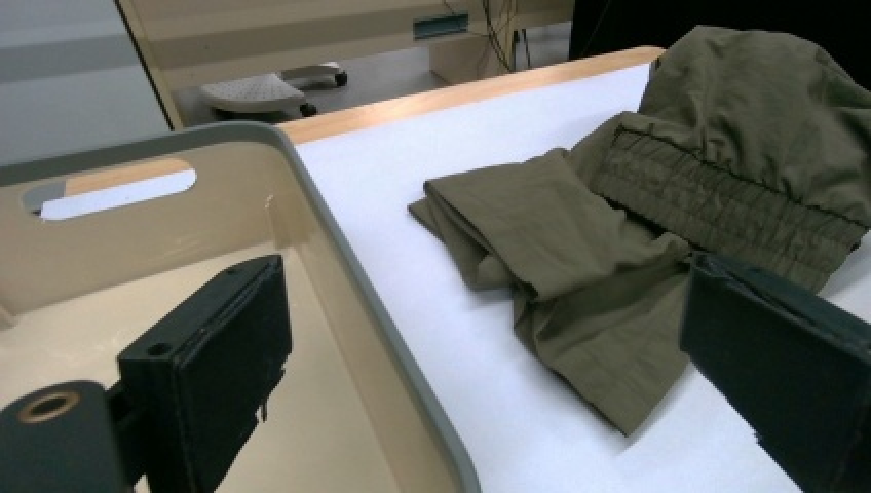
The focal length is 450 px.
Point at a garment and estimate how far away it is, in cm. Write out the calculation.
Pixel: (724, 171)
Endpoints: (514, 319), (838, 68)
Size in the image = √((838 − 514)² + (319 − 68)²) = 410 px
Actual size ≈ 25.1 cm
Depth = focal length × actual size / size in the image = 450 × 25.1 / 410 = 27.5 cm
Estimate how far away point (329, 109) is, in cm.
189.0
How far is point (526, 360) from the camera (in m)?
0.24
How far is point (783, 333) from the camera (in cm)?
6.8
